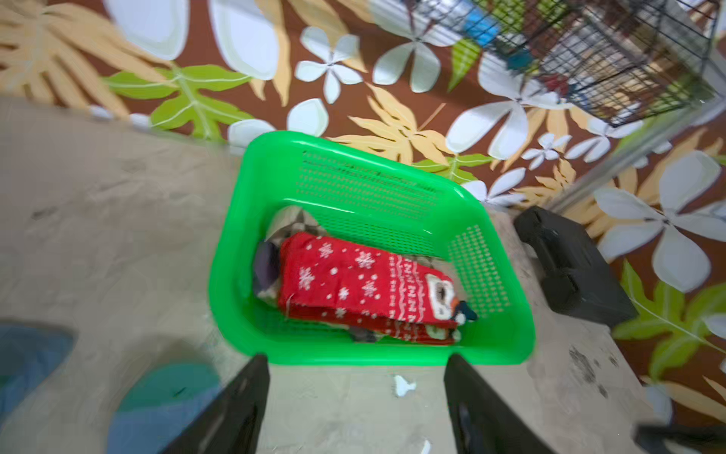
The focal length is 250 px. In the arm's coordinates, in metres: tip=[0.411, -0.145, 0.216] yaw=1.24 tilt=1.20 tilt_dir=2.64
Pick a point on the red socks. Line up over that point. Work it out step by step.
Red socks: at (353, 283)
Spot straight below the gripper: (272, 417)
Gap right in the image ≈ 0.058 m
Gap up in the image ≈ 0.117 m
Image right, in the arm's axes = (cos(yaw), sin(yaw)) = (cos(1.24), sin(1.24)) = (0.325, 0.946)
Image up, in the arm's axes = (-sin(yaw), cos(yaw)) = (-0.946, 0.325)
Move = gap right × image right + gap up × image up = 0.058 × (0.325, 0.946) + 0.117 × (-0.946, 0.325) = (-0.092, 0.093) m
Target = tip + move = (0.411, -0.145) + (-0.092, 0.093) = (0.319, -0.052) m
Distance to move = √((-0.092)² + 0.093²) = 0.131 m
Lined up already (within 0.02 m)? 0.131 ≥ 0.02, so no
